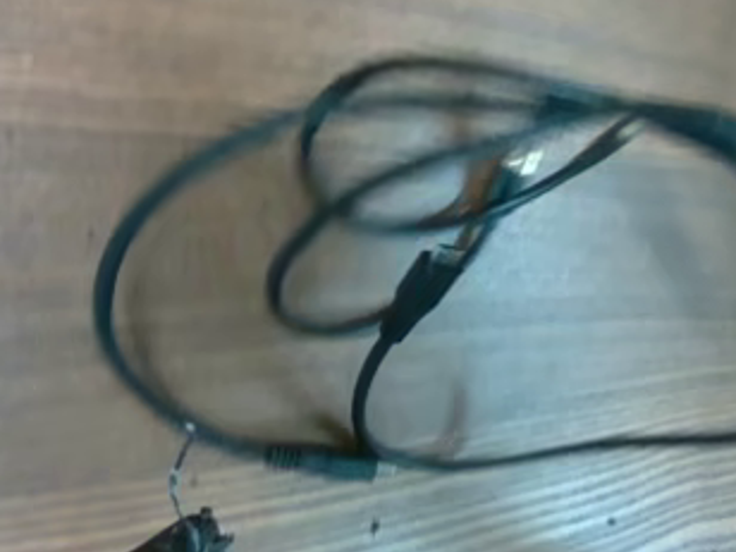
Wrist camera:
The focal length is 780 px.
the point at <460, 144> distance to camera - 33.2 cm.
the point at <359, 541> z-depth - 34.0 cm.
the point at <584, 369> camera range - 38.9 cm.
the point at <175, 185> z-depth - 28.1 cm.
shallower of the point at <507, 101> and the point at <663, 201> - The point at <507, 101>.
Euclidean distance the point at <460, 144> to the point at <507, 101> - 3.2 cm.
